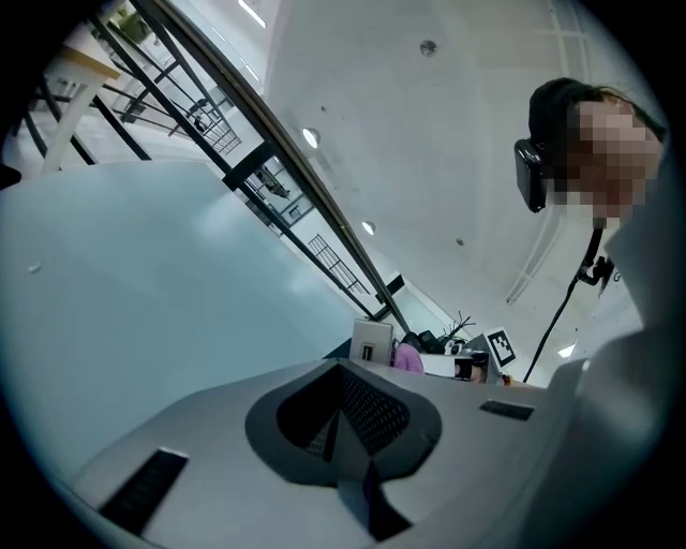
Q1. Along the viewing direction, how far away is the spot at (399, 188)? A rough figure will do. Don't use digits.
A1. three hundred fifty centimetres

Q2. Compute the depth of the spot at (423, 219) in camera coordinates. A rough figure will do. Don't use digits.
A2. three hundred fifty-five centimetres

Q3. How far off is the spot at (323, 225) from whoever took this picture? A rough figure will do. Don't use digits.
A3. seven hundred twenty-three centimetres

Q4. farther from camera: the spot at (489, 315) or the spot at (412, 161)?
A4. the spot at (489, 315)

Q5. Assess if the spot at (406, 216) is at a larger distance from the camera than the spot at (488, 232). Return a boolean.
A5. true

Q6. Not the pixel distance, the real one: how far is the spot at (399, 188) from the spot at (323, 225)? A rough figure will do. Don't use digits.
A6. four hundred thirty-five centimetres

